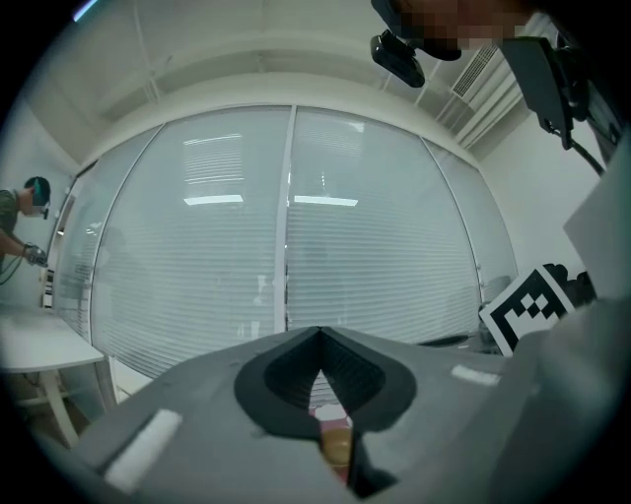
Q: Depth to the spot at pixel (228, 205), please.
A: 0.509 metres.
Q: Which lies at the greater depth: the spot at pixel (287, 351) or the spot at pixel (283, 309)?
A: The spot at pixel (283, 309).
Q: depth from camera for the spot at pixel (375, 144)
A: 0.758 metres.
